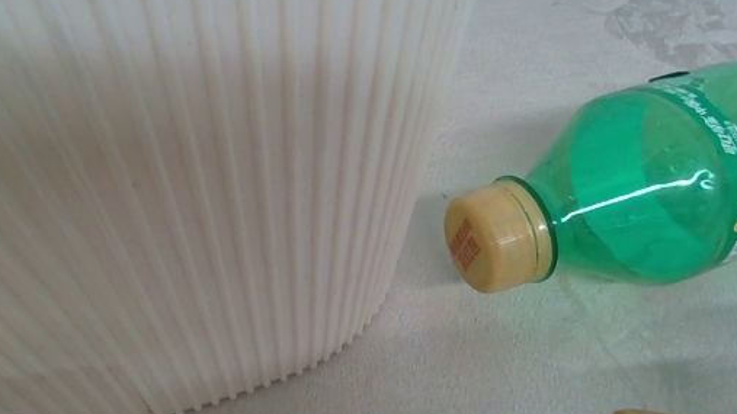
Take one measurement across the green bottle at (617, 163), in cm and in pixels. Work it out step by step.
Physical span ≈ 5.7 cm
Edge pixels: (600, 98), (651, 283)
Span in the image = √((651 − 600)² + (283 − 98)²) = 192 px
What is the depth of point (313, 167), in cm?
10.1
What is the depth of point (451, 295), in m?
0.191
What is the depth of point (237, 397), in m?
0.170
